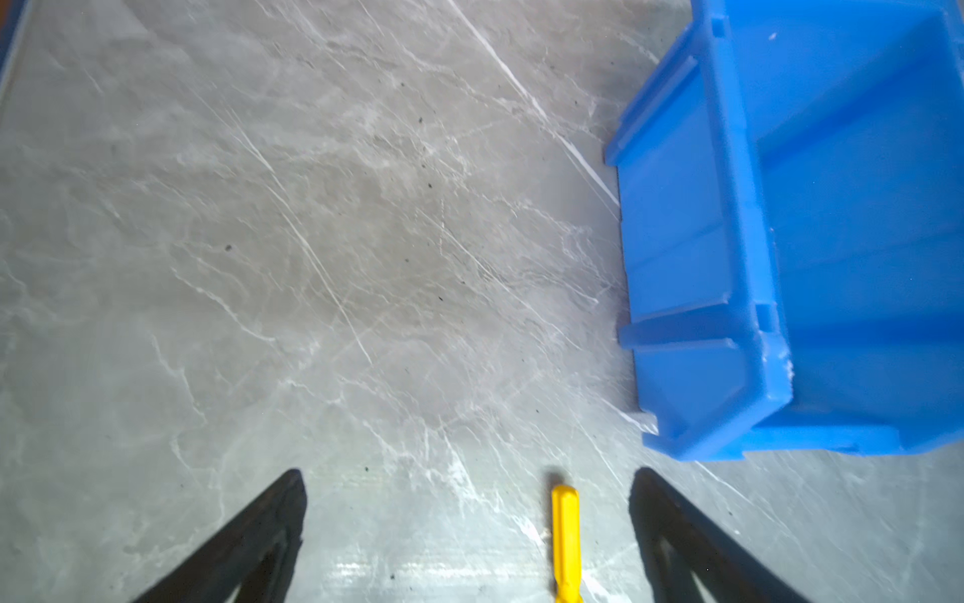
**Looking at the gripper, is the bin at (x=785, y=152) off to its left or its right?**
right

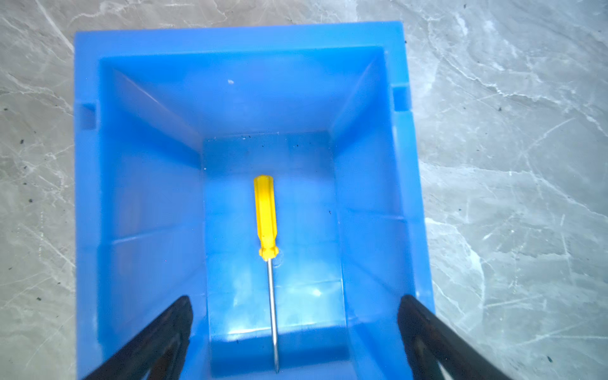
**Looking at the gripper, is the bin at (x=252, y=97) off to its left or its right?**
left

